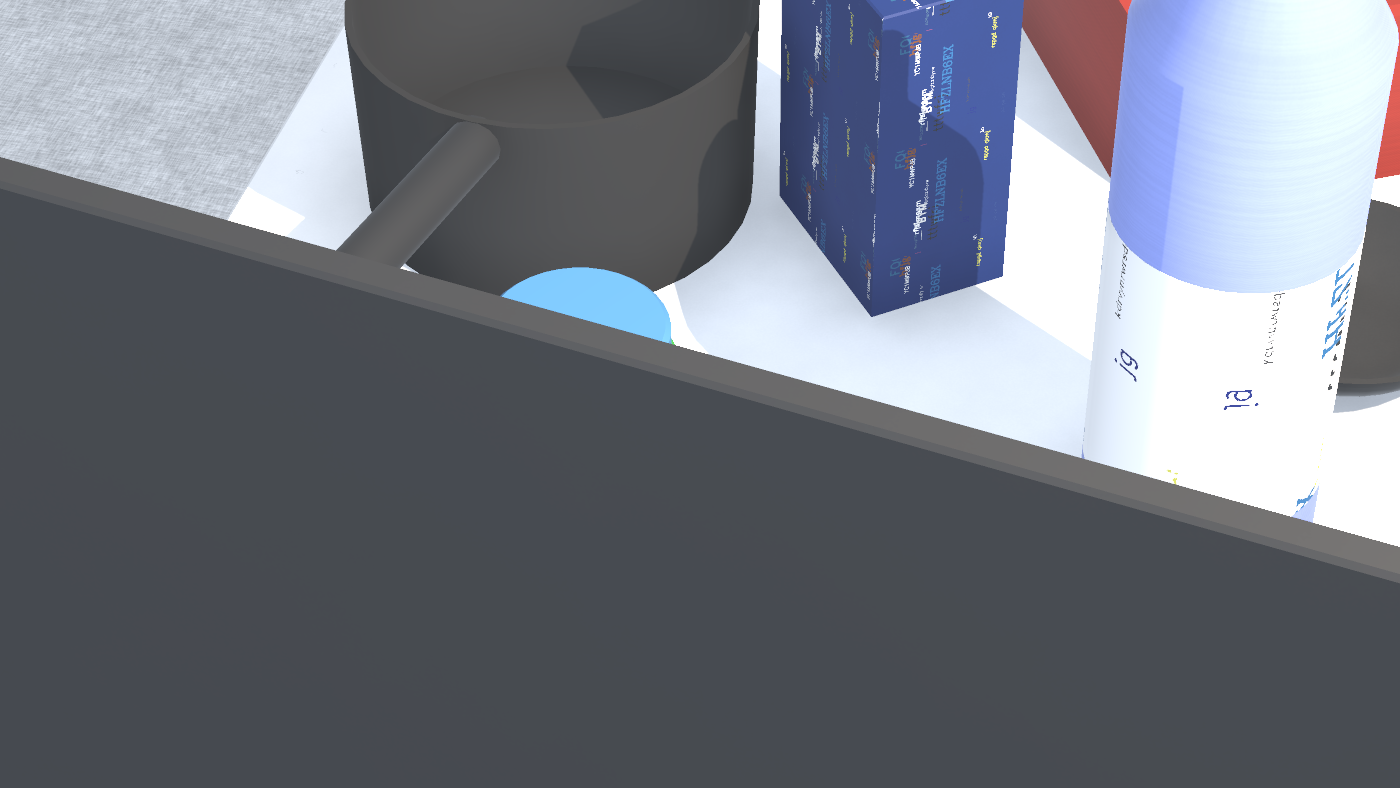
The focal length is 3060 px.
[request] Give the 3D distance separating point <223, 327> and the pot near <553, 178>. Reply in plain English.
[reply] My estimate is 0.65 m.
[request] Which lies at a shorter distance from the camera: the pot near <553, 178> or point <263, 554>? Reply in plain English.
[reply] It looks like point <263, 554> is nearer.
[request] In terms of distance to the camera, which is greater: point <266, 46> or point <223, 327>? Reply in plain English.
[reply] Farther: point <266, 46>
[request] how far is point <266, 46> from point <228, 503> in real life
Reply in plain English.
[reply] Estimated: 2.32 m.
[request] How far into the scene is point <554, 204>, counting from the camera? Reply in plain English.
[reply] It's roughly 1.22 m from the lens.
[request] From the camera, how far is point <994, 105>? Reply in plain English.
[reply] Roughly 1.20 m from the viewpoint.
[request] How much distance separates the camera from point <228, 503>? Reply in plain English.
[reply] Roughly 0.60 m.
